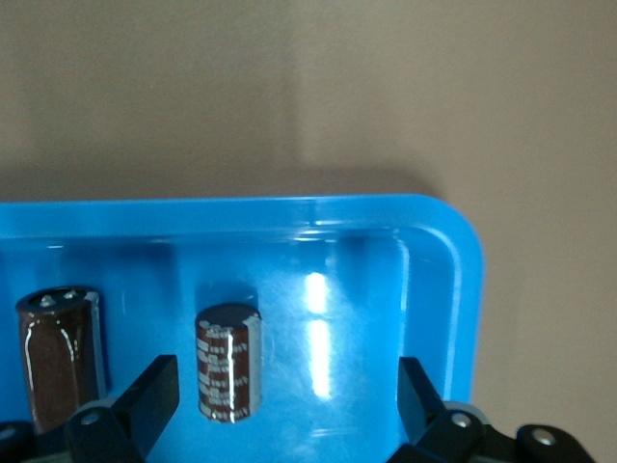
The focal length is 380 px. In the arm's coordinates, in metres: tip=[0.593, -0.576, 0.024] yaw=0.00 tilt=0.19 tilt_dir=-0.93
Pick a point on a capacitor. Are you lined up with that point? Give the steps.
Capacitor: at (229, 362)
Where the gripper would land: (285, 342)
Error right in the image ≈ -0.025 m
Error up in the image ≈ 0.009 m (measured parallel to the ground, though from here the point appears below the landing spot)
Image right, in the arm's axes = (cos(yaw), sin(yaw)) = (cos(0.00), sin(0.00)) = (1.000, 0.000)
Image up, in the arm's axes = (-sin(yaw), cos(yaw)) = (0.000, 1.000)
Move = error right × image right + error up × image up = -0.025 × (1.000, 0.000) + 0.009 × (0.000, 1.000) = (-0.025, 0.009) m
Goal = tip + move = (0.593, -0.576) + (-0.025, 0.009) = (0.568, -0.567) m
Length of the move = √((-0.025)² + 0.009²) = 0.027 m
Lined up (within 0.02 m)? 0.027 ≥ 0.02, so no
